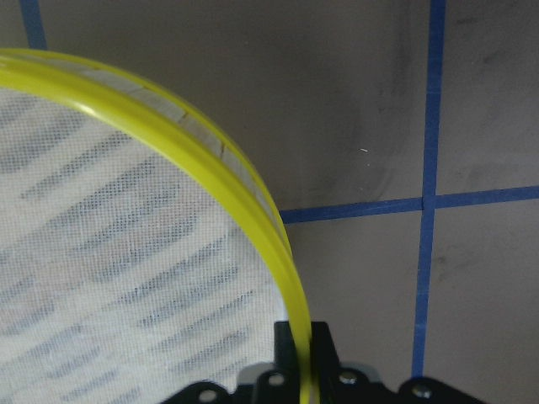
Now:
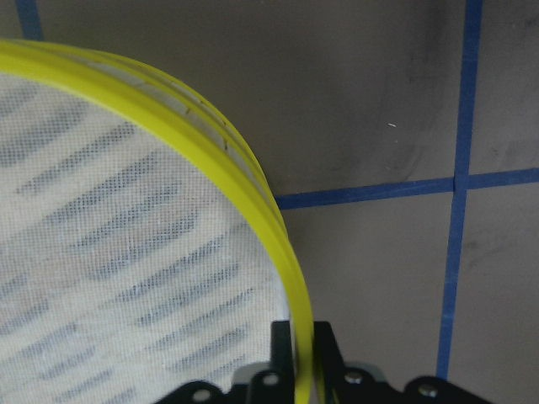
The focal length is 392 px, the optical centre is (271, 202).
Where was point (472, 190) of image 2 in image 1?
[439, 209]
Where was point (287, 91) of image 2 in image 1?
[269, 119]
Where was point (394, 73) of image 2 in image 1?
[365, 104]
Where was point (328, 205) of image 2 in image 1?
[307, 222]
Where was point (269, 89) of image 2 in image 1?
[252, 118]
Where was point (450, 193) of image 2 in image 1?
[419, 211]
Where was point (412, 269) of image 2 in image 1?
[385, 282]
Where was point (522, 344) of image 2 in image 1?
[492, 354]
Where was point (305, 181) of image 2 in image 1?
[285, 200]
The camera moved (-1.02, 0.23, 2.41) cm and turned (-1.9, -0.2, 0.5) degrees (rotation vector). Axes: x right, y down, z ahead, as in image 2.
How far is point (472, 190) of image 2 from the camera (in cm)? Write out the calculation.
In image 1: (439, 209)
Lens distortion: small
Corrected for the turn = (439, 209) rotated by (1.9, 0.2, -0.5) degrees = (441, 195)
Shift in x = 441 - 472 = -31 px
Pixels from centre = 441 - 271 = 170 px
Depth = (focal length · move right - pixels from centre · move ahead) / shift = (392 · (-1.02) - 170 · 2.41) / (-31) = (-399.84 - 409.7) / (-31) = -809.54 / (-31) = 26.1 cm
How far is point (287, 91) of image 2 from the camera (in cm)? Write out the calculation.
In image 1: (269, 119)
Lens distortion: small
Corrected for the turn = (269, 119) rotated by (1.9, 0.2, -0.5) degrees = (270, 105)
Shift in x = 270 - 287 = -17 px
Pixels from centre = 270 - 271 = -1 px
Depth = (focal length · move right - pixels from centre · move ahead) / shift = (392 · (-1.02) - (-1) · 2.41) / (-17) = (-399.84 - (-2.41)) / (-17) = -397.43 / (-17) = 23.4 cm
